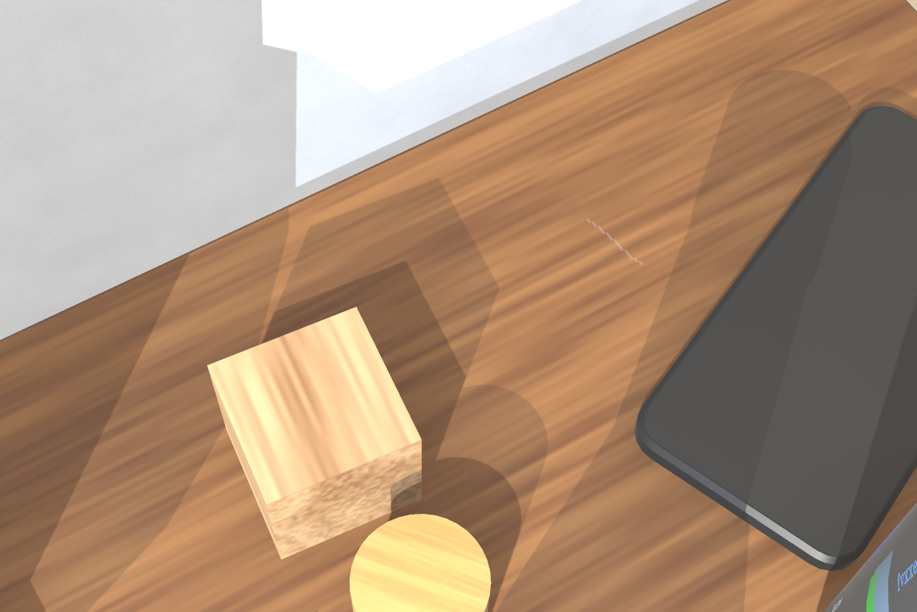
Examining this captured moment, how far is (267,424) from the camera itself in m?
0.342

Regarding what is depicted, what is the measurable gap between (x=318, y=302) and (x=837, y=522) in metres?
0.155

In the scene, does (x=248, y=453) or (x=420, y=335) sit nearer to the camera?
(x=248, y=453)

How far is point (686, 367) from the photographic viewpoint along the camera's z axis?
1.274ft

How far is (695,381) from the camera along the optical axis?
1.267ft

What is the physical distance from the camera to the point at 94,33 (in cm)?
40.3

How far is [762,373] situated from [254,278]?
0.147m

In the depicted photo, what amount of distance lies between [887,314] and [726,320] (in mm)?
46

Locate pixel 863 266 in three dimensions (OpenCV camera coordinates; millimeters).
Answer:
(117, -11, 405)

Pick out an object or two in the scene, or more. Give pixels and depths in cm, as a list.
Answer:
- phone (810, 360): 39.0 cm

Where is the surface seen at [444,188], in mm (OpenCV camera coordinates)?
(-4, -36, 425)

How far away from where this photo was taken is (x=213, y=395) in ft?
1.279

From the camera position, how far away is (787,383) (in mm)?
387

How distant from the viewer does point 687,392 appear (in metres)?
0.385

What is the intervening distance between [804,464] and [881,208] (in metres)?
0.088

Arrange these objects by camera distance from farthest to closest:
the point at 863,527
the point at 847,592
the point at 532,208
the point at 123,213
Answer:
the point at 123,213 > the point at 532,208 > the point at 863,527 > the point at 847,592

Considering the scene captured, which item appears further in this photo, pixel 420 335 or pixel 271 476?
pixel 420 335

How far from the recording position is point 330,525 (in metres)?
0.363
